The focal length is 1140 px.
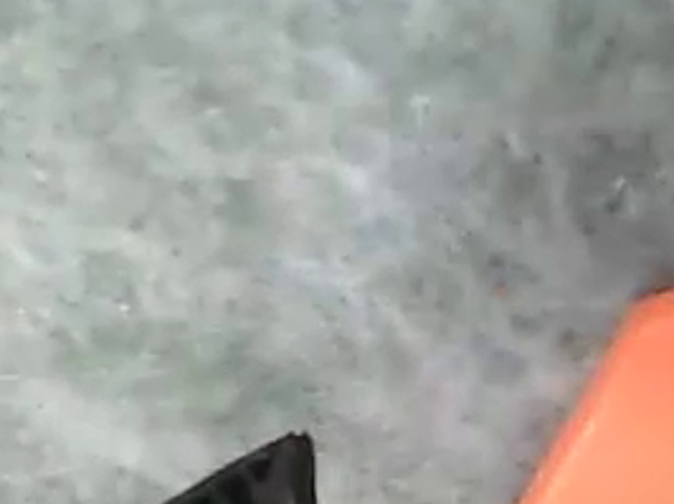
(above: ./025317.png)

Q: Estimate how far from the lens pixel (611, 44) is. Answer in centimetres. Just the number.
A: 13.0
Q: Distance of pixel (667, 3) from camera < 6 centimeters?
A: no
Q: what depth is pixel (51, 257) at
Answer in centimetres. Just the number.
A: 14.4
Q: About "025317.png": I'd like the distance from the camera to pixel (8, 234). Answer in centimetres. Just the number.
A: 14.3
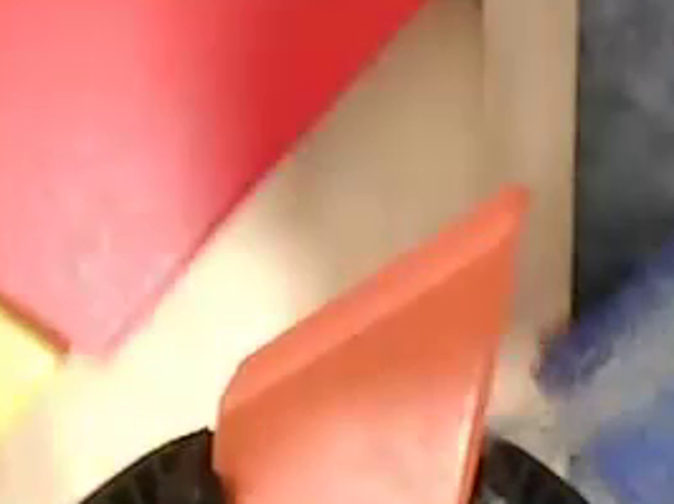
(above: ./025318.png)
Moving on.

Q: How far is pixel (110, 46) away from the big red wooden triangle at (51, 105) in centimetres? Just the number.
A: 1.0
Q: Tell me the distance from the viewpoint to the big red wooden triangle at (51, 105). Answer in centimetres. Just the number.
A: 13.6
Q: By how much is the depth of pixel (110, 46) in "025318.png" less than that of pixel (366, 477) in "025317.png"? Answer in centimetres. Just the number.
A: 2.2
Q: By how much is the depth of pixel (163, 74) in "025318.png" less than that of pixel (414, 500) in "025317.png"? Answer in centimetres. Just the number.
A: 2.2
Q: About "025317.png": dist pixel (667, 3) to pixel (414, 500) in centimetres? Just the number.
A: 7.3
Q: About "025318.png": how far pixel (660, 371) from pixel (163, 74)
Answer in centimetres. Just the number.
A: 7.3
